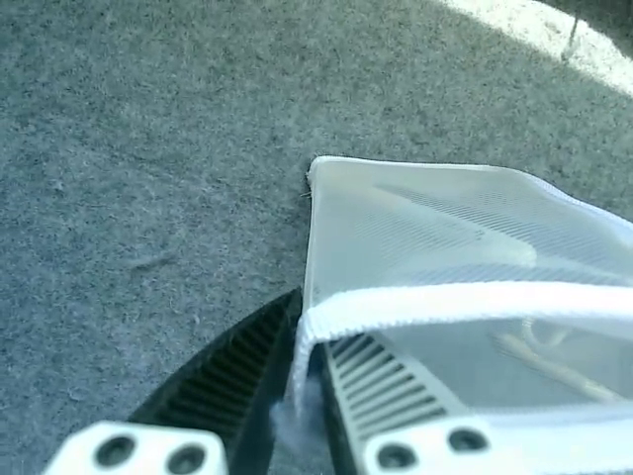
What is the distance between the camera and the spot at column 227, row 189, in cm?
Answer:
The estimated depth of the spot at column 227, row 189 from the camera is 29.0 cm.
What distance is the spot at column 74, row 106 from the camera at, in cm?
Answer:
The camera sees the spot at column 74, row 106 at a depth of 28.6 cm.
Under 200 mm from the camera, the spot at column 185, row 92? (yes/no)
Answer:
No.
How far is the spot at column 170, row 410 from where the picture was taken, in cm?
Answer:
The estimated depth of the spot at column 170, row 410 from the camera is 8.7 cm.
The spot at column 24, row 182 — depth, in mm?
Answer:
The estimated depth of the spot at column 24, row 182 from the camera is 283 mm.
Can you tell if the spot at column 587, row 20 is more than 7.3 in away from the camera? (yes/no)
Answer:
Yes.
